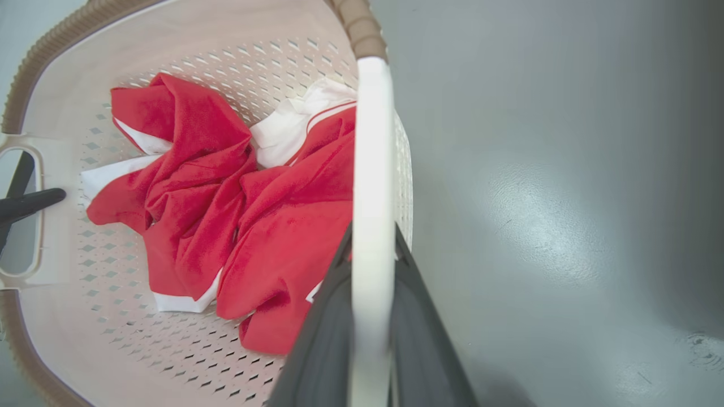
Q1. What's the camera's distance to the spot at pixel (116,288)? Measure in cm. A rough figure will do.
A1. 24 cm

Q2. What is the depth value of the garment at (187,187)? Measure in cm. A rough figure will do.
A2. 22 cm

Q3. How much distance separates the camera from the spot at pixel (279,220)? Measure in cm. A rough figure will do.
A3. 20 cm

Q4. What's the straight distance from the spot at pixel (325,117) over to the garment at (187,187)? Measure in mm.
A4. 125 mm

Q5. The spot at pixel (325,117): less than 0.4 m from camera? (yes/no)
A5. Yes

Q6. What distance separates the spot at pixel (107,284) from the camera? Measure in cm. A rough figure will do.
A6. 24 cm

